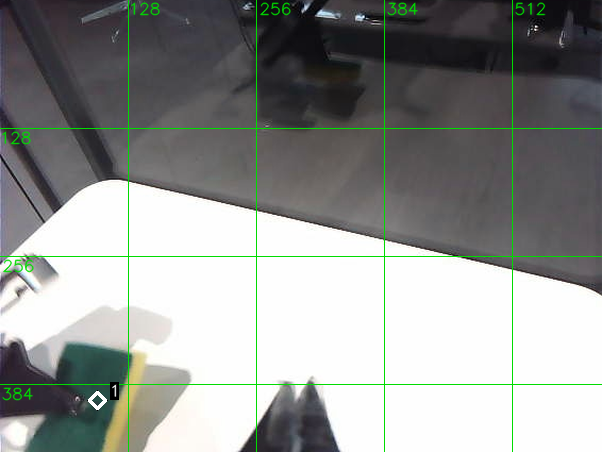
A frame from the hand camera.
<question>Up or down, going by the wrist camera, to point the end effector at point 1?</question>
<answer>Down.</answer>
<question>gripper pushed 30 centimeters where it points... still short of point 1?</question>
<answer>No.</answer>
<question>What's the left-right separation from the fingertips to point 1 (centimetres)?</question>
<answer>Left: 20.8 centimeters.</answer>
